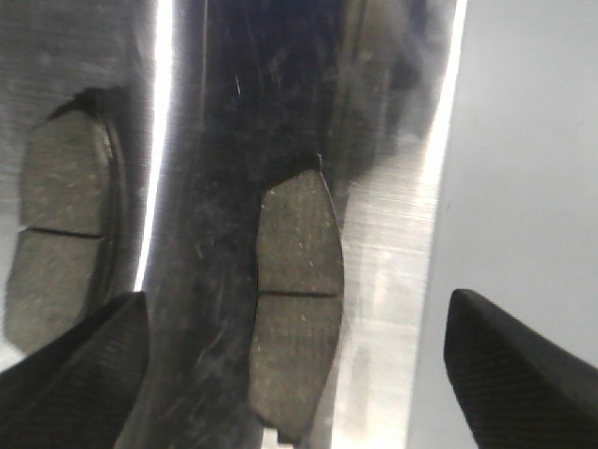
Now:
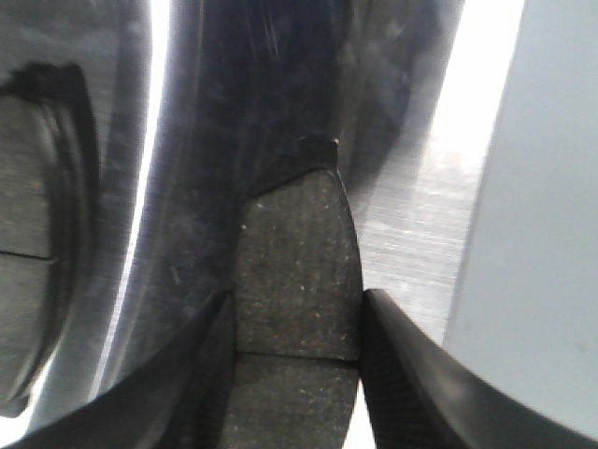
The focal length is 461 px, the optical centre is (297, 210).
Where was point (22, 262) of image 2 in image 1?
[77, 240]
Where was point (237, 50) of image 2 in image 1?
[247, 74]
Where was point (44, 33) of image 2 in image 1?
[98, 65]
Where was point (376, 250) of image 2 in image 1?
[359, 222]
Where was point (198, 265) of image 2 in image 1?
[217, 243]
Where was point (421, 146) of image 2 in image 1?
[392, 141]
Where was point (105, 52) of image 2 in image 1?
[145, 78]
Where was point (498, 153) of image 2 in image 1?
[453, 146]
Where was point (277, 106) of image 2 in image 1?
[278, 114]
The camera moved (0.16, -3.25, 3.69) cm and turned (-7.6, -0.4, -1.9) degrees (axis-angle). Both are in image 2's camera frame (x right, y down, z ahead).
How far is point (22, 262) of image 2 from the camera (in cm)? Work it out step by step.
Match in image 1: (77, 240)
Lens distortion: small
Without the rotation = (77, 240) rotated by (7.6, 0.4, 1.9) degrees = (81, 172)
Parallax in y = 172 - 262 = -90 px
Pixels from centre = 172 - 210 = -38 px
Depth = (focal length · move down - pixels from centre · move ahead) / parallax = (461 · (-3.25) - (-38) · 3.69) / (-90) = (-1498.25 - (-140.22)) / (-90) = -1358.03 / (-90) = 15.1 cm
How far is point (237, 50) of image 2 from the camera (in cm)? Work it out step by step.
Match in image 1: (247, 74)
Lens distortion: small
Without the rotation = (247, 74) rotated by (7.6, 0.4, 1.9) degrees = (254, 3)
Parallax in y = 3 - 50 = -47 px
Pixels from centre = 3 - 210 = -207 px
Depth = (focal length · move down - pixels from centre · move ahead) / parallax = (461 · (-3.25) - (-207) · 3.69) / (-47) = (-1498.25 - (-763.83)) / (-47) = -734.42 / (-47) = 15.6 cm
